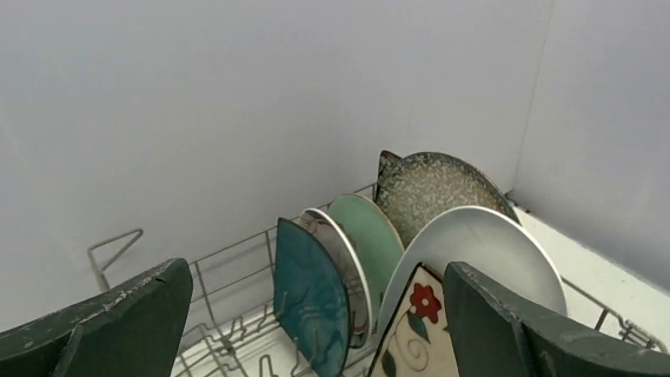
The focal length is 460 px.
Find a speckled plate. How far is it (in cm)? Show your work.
Position in the image: (318, 223)
Edge pixels: (315, 209), (369, 335)
Apparent size = sqrt((369 - 315)**2 + (335 - 209)**2) = 137 px
Real size ~ 17.3 cm
Distance = focal length * real size / apparent size = 460 * 17.3 / 137 = 58.1 cm
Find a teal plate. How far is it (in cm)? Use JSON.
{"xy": [310, 305], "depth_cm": 60.5}
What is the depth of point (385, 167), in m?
0.703
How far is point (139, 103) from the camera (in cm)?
50.3
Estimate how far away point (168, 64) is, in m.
0.502
